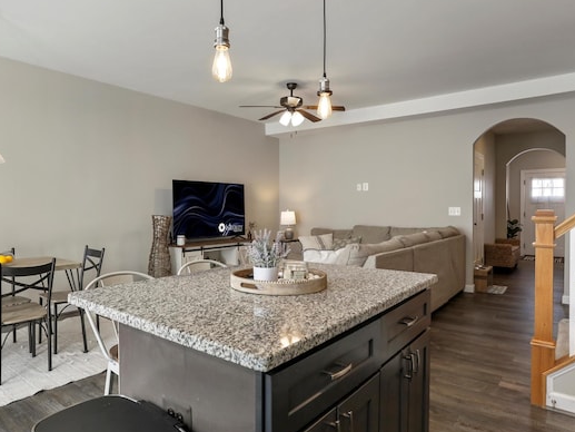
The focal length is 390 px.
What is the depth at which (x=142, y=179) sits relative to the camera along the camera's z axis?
17.0ft

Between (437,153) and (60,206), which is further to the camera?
(437,153)

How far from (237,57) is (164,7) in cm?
112

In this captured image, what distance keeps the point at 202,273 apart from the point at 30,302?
6.98 feet

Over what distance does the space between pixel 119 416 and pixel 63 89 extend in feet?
14.1

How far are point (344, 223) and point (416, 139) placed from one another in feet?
6.02

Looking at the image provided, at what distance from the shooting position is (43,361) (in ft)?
10.1

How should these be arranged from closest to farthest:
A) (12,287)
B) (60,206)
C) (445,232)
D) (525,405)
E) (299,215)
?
(525,405) < (12,287) < (60,206) < (445,232) < (299,215)

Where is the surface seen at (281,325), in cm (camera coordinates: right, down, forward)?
(-2, 32, 118)

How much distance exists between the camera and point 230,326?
1157 mm

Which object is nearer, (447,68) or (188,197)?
(447,68)

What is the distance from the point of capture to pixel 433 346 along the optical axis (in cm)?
365

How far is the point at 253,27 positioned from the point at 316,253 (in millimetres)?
2016

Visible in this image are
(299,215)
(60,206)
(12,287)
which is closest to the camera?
(12,287)

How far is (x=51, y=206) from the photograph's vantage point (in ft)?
13.8

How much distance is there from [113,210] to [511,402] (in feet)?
14.5

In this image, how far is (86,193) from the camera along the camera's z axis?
4.56 m

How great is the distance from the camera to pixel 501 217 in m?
9.14

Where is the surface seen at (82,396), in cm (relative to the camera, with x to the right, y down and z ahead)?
(-135, 119, 257)

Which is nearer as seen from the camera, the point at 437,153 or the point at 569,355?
the point at 569,355

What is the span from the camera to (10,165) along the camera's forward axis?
3876mm

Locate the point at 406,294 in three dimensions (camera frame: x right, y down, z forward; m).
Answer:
(0.49, 0.33, 1.70)

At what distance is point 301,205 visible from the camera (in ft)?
24.6
